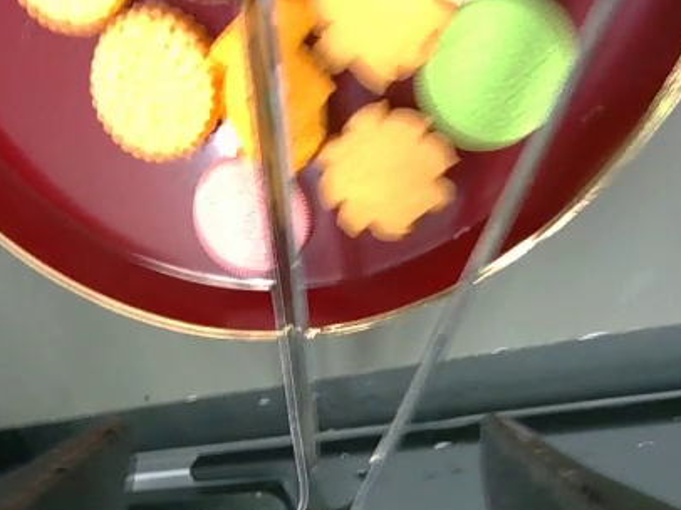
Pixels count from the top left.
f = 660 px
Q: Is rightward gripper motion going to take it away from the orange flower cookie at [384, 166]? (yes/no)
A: no
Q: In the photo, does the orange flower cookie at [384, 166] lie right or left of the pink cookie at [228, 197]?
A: right
